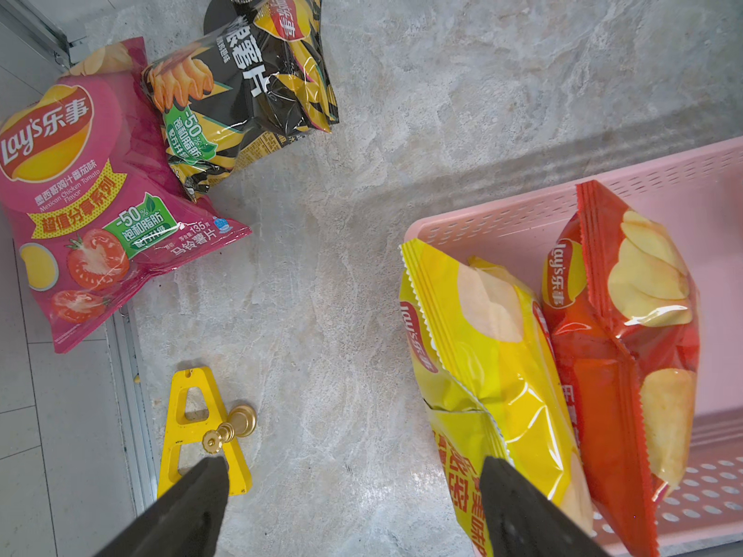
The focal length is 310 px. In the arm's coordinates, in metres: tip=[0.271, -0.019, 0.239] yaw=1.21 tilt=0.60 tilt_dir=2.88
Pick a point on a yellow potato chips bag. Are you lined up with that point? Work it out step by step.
Yellow potato chips bag: at (473, 318)
Where the gripper would land if it went straight down: (369, 373)
Gap right in the picture ≈ 0.055 m
Gap up in the picture ≈ 0.044 m
Picture right, in the arm's axes = (cos(yaw), sin(yaw)) = (cos(1.21), sin(1.21)) = (0.353, 0.936)
Picture up, in the arm's axes = (-sin(yaw), cos(yaw)) = (-0.936, 0.353)
Move = gap right × picture right + gap up × picture up = 0.055 × (0.353, 0.936) + 0.044 × (-0.936, 0.353) = (-0.022, 0.067) m
Target = tip + move = (0.271, -0.019) + (-0.022, 0.067) = (0.249, 0.048) m
Length of the move = √((-0.022)² + 0.067²) = 0.071 m
Lined up (within 0.02 m)? 0.071 ≥ 0.02, so no
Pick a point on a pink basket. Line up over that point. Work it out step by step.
Pink basket: at (712, 204)
Where the gripper would land if it went straight down: (369, 373)
Gap right in the picture ≈ 0.341 m
Gap up in the picture ≈ 0.159 m
Picture right, in the arm's axes = (cos(yaw), sin(yaw)) = (cos(1.21), sin(1.21)) = (0.353, 0.936)
Picture up, in the arm's axes = (-sin(yaw), cos(yaw)) = (-0.936, 0.353)
Move = gap right × picture right + gap up × picture up = 0.341 × (0.353, 0.936) + 0.159 × (-0.936, 0.353) = (-0.028, 0.375) m
Target = tip + move = (0.271, -0.019) + (-0.028, 0.375) = (0.243, 0.356) m
Length of the move = √((-0.028)² + 0.375²) = 0.376 m
Lined up to begin with (within 0.02 m)? 0.376 ≥ 0.02, so no
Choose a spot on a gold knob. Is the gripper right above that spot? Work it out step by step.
Gold knob: at (238, 426)
Where the gripper would land if it went straight down: (369, 373)
Gap right in the picture ≈ -0.132 m
Gap up in the picture ≈ -0.048 m
Picture right, in the arm's axes = (cos(yaw), sin(yaw)) = (cos(1.21), sin(1.21)) = (0.353, 0.936)
Picture up, in the arm's axes = (-sin(yaw), cos(yaw)) = (-0.936, 0.353)
Move = gap right × picture right + gap up × picture up = -0.132 × (0.353, 0.936) + (-0.048) × (-0.936, 0.353) = (-0.002, -0.140) m
Target = tip + move = (0.271, -0.019) + (-0.002, -0.140) = (0.269, -0.159) m
Length of the move = √((-0.002)² + (-0.140)²) = 0.140 m
Lined up (within 0.02 m)? 0.140 ≥ 0.02, so no
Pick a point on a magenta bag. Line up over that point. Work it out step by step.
Magenta bag: at (108, 225)
Where the gripper would land if it went straight down: (369, 373)
Gap right in the picture ≈ -0.233 m
Gap up in the picture ≈ 0.129 m
Picture right, in the arm's axes = (cos(yaw), sin(yaw)) = (cos(1.21), sin(1.21)) = (0.353, 0.936)
Picture up, in the arm's axes = (-sin(yaw), cos(yaw)) = (-0.936, 0.353)
Move = gap right × picture right + gap up × picture up = -0.233 × (0.353, 0.936) + 0.129 × (-0.936, 0.353) = (-0.203, -0.173) m
Target = tip + move = (0.271, -0.019) + (-0.203, -0.173) = (0.068, -0.192) m
Length of the move = √((-0.203)² + (-0.173)²) = 0.267 m
Lined up to begin with (within 0.02 m)? 0.267 ≥ 0.02, so no
